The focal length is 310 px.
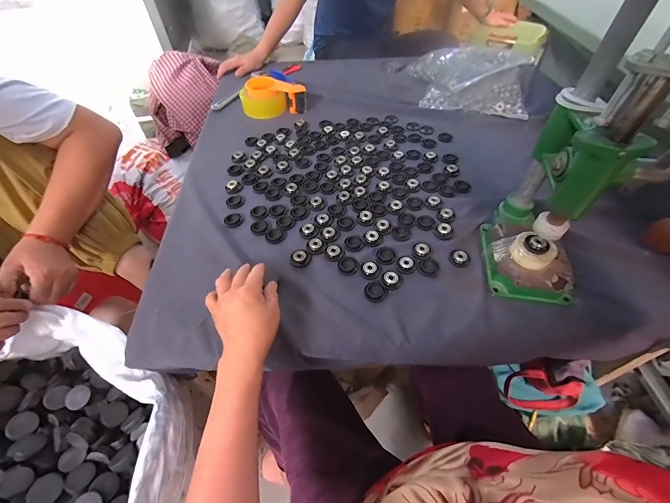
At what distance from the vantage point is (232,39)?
2.169 meters

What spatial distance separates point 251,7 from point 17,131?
2230 mm

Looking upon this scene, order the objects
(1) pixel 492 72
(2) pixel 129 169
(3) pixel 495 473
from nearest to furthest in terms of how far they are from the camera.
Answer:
(3) pixel 495 473, (1) pixel 492 72, (2) pixel 129 169

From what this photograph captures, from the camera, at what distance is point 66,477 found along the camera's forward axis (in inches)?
15.68

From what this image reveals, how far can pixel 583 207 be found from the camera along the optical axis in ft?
1.272

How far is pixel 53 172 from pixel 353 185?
1.667 feet

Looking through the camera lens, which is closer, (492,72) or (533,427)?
(533,427)

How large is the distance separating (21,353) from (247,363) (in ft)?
1.336

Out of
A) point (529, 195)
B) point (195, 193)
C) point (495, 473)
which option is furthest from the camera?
point (195, 193)

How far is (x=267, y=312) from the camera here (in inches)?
15.39

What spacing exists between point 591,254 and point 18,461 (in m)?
0.884

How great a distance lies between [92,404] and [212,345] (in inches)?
8.72

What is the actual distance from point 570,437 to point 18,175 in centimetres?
122.5

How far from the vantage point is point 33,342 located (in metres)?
0.488

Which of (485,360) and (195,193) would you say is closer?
(485,360)

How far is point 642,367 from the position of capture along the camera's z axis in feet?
2.350

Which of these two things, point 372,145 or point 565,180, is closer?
point 565,180

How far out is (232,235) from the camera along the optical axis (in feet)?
1.792

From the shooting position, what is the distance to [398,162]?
67.1 cm

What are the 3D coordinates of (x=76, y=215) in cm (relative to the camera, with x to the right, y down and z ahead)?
(-42.8, -6.0, 51.4)

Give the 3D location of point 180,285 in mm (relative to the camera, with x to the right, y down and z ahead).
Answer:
(-243, 53, 487)

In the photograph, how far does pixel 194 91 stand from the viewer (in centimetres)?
99.0

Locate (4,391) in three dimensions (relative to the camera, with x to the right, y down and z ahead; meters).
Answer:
(-0.472, 0.199, 0.443)
